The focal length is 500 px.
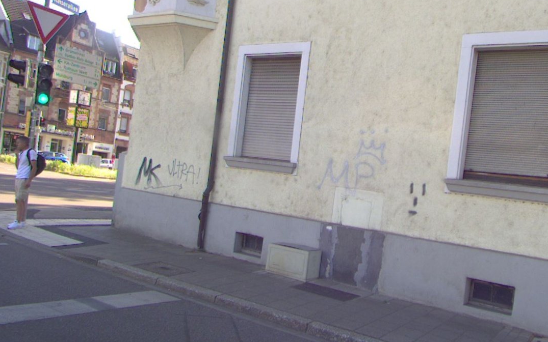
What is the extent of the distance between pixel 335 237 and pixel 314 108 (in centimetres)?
201

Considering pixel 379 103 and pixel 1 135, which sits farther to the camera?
pixel 1 135

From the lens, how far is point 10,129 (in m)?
57.0

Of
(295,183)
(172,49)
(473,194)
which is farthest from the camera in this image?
(172,49)

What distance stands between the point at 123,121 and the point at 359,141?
6650 cm

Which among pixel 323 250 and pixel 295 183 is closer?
pixel 323 250

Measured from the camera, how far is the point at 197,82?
9.68 metres

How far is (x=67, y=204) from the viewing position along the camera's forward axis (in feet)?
53.2

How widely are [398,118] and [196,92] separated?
4.17 meters

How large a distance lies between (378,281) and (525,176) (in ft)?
7.94

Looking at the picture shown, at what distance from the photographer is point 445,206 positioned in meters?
6.63

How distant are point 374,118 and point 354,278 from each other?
2297 mm

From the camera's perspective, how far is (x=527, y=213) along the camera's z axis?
6.00 m

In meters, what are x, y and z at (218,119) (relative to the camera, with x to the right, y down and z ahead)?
(-0.97, -0.88, 9.10)

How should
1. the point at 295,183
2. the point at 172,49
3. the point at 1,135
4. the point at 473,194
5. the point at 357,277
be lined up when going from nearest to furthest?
the point at 473,194, the point at 357,277, the point at 295,183, the point at 172,49, the point at 1,135

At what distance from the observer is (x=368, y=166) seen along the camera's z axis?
24.3 ft

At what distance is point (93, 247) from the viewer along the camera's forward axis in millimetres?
8821

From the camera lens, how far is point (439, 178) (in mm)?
6724

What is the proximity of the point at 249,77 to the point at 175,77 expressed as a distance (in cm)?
178

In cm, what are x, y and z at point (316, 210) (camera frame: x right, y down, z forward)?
(68, 61, 787)

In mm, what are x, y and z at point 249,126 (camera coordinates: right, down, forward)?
(-428, -747, 9051)

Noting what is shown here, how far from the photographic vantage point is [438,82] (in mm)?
6836

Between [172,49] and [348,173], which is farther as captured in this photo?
[172,49]
